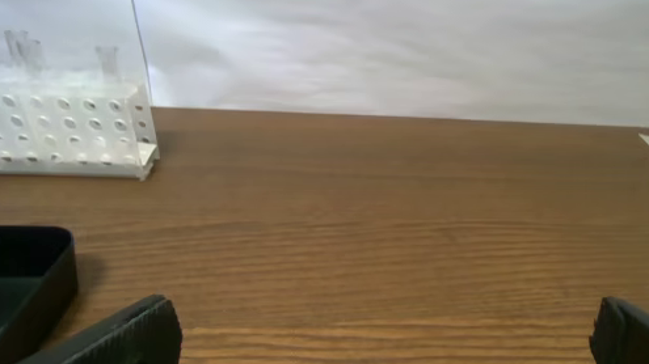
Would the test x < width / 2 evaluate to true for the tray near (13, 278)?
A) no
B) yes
B)
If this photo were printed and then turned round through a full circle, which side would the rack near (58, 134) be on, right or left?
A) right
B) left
B)
